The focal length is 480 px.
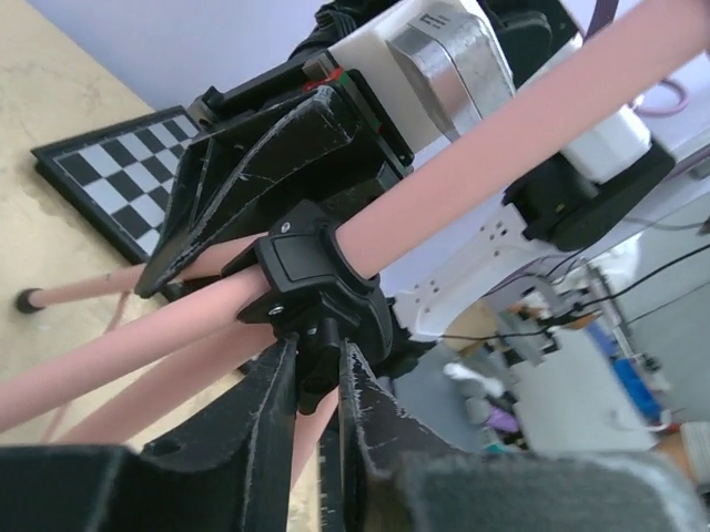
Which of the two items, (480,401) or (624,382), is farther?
(624,382)

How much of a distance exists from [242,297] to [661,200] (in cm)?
87.9

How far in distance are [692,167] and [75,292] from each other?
893mm

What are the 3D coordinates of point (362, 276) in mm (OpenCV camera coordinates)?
(2, 3, 149)

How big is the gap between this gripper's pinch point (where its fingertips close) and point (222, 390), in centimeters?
38.1

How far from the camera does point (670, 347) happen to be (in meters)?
2.663

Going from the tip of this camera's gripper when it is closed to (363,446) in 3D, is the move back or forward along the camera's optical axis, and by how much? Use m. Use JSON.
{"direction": "back", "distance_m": 0.076}

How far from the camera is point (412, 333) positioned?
0.581 m

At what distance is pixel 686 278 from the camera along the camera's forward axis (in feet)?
9.136

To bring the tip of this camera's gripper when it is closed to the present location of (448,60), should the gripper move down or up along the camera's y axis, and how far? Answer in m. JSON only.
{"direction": "up", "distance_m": 0.087}

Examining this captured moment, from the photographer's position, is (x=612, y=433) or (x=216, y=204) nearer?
(x=216, y=204)

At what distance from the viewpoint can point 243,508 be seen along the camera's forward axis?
7.1cm

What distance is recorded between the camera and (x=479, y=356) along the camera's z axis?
1254 mm

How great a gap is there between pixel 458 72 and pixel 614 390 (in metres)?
2.804

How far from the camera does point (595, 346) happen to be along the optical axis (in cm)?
268.3

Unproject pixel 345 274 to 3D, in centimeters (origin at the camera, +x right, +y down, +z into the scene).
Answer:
(-0.3, 0.3, 14.5)

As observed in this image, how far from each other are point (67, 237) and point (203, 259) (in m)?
0.306

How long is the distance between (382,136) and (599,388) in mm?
2759

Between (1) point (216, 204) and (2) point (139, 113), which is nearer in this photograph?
(1) point (216, 204)

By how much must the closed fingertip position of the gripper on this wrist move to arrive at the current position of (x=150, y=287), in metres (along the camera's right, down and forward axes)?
(-0.081, -0.016, 0.065)

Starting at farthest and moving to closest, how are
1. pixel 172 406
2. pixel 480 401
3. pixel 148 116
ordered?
pixel 480 401, pixel 148 116, pixel 172 406

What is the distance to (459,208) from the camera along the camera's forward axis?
0.141 m

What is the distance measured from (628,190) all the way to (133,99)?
0.620m

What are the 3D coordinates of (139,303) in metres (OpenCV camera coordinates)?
(-0.213, 0.037, 0.461)

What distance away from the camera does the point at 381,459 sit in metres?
0.064

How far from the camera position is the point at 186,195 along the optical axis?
23.2 centimetres

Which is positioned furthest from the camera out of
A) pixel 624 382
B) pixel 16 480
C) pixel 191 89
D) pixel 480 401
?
pixel 624 382
